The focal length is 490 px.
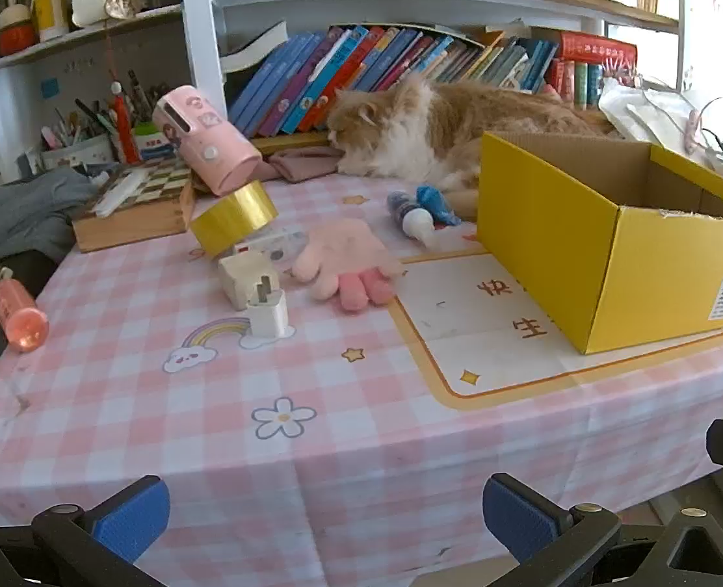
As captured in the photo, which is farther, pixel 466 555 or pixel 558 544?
pixel 466 555

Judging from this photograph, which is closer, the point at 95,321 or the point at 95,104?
the point at 95,321

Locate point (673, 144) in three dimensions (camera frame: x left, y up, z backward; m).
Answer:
(-0.521, 0.267, -0.667)

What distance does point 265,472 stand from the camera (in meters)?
0.267

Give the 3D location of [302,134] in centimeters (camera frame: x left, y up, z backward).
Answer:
(10.1, 28.5, -82.9)

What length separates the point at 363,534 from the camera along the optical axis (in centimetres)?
31.5

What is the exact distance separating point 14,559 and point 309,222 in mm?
521

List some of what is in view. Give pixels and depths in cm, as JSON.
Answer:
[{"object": "pink checked tablecloth", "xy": [170, 407], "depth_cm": 30.5}, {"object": "tipped pink cylinder", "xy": [206, 138], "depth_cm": 62.2}, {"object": "pink glove", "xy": [349, 264], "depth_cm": 44.4}, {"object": "gold tape roll", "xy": [235, 217], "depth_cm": 44.5}, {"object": "orange bottle", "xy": [17, 313], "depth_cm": 35.1}, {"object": "open yellow cardboard box", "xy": [619, 251], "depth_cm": 29.5}]

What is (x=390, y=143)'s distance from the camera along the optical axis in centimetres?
68.8

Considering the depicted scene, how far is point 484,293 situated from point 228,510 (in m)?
0.274

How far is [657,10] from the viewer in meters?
0.782

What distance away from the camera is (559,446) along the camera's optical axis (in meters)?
0.306

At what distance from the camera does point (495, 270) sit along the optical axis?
1.489 ft

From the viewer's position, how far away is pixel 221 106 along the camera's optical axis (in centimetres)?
71.0

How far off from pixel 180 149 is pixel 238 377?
440 mm

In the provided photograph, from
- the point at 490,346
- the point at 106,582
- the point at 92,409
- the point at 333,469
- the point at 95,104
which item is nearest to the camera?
the point at 106,582

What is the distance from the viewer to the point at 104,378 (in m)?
0.334

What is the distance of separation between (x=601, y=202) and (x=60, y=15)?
0.827 meters
